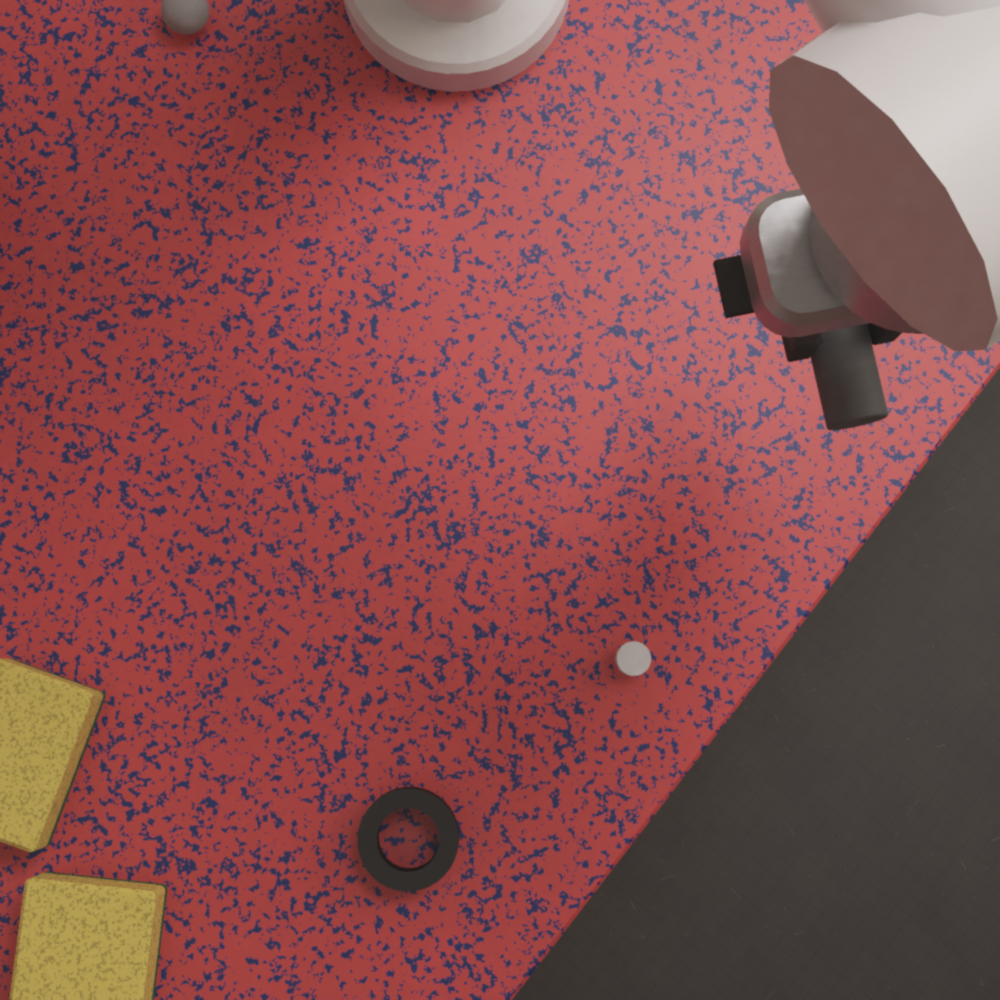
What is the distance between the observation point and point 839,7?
17.48 inches

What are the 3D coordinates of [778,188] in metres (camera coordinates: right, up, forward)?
(0.152, 0.170, 0.930)

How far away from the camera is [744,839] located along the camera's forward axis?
1577mm

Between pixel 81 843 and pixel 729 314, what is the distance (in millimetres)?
476

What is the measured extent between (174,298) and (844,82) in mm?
559

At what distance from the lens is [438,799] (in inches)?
34.46

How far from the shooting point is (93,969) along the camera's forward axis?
85.0 centimetres

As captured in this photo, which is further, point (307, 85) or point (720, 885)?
point (720, 885)

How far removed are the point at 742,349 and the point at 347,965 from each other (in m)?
0.39

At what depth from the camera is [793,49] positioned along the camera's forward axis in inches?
36.97

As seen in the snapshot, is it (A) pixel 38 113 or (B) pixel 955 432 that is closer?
(A) pixel 38 113

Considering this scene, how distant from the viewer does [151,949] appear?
0.86 m

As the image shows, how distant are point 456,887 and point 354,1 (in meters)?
0.47

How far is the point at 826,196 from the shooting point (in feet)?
1.61

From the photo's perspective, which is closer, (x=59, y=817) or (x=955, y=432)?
(x=59, y=817)

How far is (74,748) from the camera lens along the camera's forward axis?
868mm

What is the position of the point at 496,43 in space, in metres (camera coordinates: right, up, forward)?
(-0.002, 0.241, 0.902)
